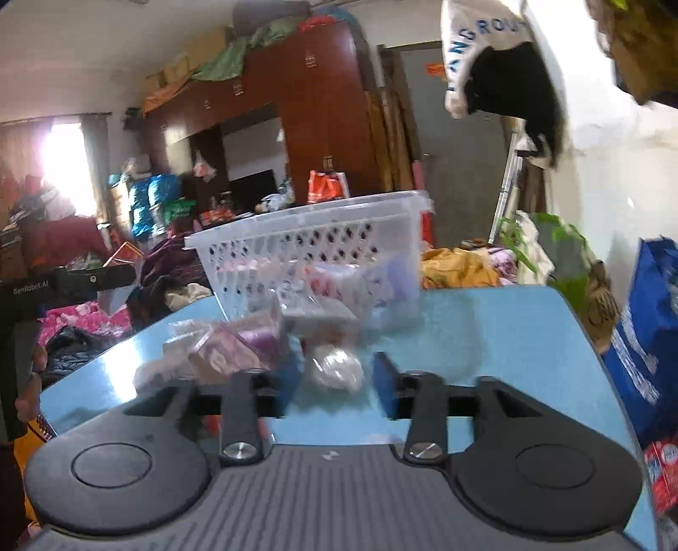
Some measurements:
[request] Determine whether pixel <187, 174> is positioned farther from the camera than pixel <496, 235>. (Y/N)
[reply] Y.
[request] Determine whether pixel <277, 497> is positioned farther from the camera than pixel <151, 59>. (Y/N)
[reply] N.
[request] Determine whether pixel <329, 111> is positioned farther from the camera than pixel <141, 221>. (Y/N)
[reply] N.
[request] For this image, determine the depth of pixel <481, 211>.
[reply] 7.9 feet.
